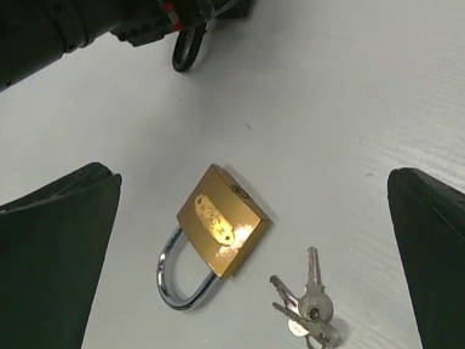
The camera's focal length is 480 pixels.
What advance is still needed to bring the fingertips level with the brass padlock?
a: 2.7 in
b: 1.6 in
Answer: a
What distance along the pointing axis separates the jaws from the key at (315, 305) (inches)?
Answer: 0.4 in
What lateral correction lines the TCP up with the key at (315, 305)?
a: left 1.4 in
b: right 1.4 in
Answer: b
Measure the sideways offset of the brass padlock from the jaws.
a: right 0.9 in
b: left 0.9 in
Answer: b
